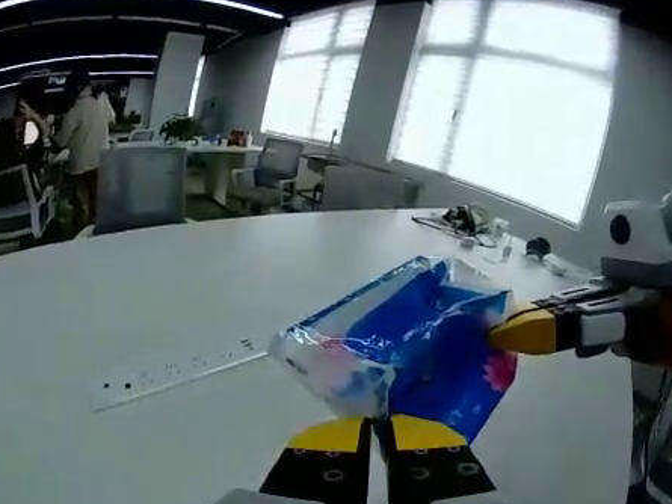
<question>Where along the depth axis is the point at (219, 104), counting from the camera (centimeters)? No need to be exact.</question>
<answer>512cm</answer>
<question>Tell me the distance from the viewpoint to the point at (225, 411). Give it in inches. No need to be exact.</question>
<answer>13in</answer>
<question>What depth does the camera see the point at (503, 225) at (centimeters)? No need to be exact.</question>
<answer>153cm</answer>
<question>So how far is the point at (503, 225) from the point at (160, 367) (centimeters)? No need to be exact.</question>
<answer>165cm</answer>
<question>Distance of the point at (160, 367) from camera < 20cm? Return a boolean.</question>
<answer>False</answer>
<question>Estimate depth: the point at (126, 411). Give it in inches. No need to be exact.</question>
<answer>11in</answer>
